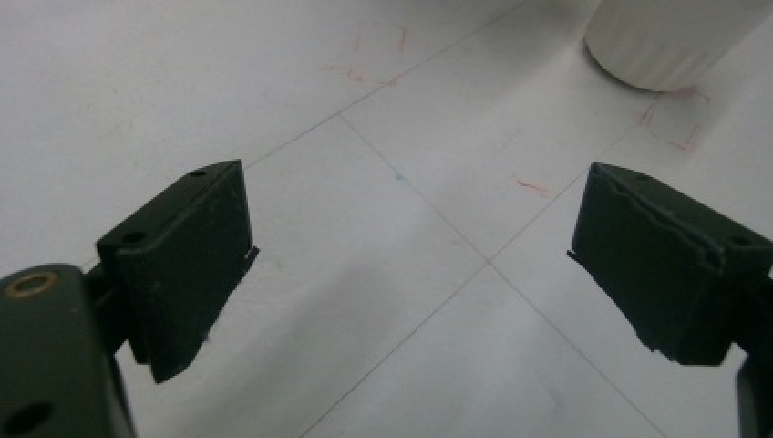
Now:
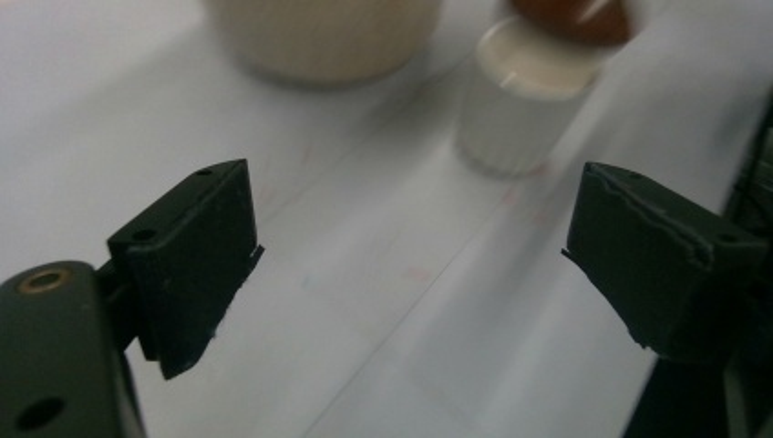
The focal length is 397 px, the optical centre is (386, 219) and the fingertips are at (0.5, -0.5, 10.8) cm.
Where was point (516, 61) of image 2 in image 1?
out of view
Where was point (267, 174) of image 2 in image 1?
[354, 57]
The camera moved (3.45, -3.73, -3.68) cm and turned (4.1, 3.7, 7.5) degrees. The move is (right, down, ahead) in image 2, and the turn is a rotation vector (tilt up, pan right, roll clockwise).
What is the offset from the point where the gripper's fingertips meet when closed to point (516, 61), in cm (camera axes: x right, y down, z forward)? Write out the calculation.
Same point in image 1: out of view, so can't triangulate
Depth by eye ≈ 21.2 cm
Right of the camera = (x - centre x) * depth / focal length = (516 - 386) * 21.2 / 397 = 6.9 cm
Down from the camera = (y - centre y) * depth / focal length = (61 - 219) * 21.2 / 397 = -8.4 cm
Offset = (right, down, depth) - fingertips = (6.9, -8.4, 21.2) - (0.5, -0.5, 10.8) = (6.4, -7.9, 10.4) cm
Is that point where the fingertips would close? no
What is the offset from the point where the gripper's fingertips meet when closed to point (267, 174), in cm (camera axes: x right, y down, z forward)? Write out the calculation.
Same point in image 1: (354, 57)
Lens distortion: small
Corrected for the turn = (354, 57) rotated by (-4.1, -3.7, -7.5) degrees = (310, 95)
Disparity in y = 95 - 174 = -79 px
Pixels from centre = 95 - 219 = -124 px
Depth = (focal length * move down - pixels from centre * move ahead) / disparity = (397 * (-3.73) - (-124) * (-3.68)) / (-79) = (-1480.81 - 456.32) / (-79) = -1937.13 / (-79) = 24.5 cm
Right of the camera = (x - centre x) * depth / focal length = (267 - 386) * 24.5 / 397 = -7.3 cm
Down from the camera = (y - centre y) * depth / focal length = (174 - 219) * 24.5 / 397 = -2.8 cm
Offset = (right, down, depth) - fingertips = (-7.3, -2.8, 24.5) - (0.5, -0.5, 10.8) = (-7.8, -2.3, 13.7) cm
Is that point where the fingertips would close? no
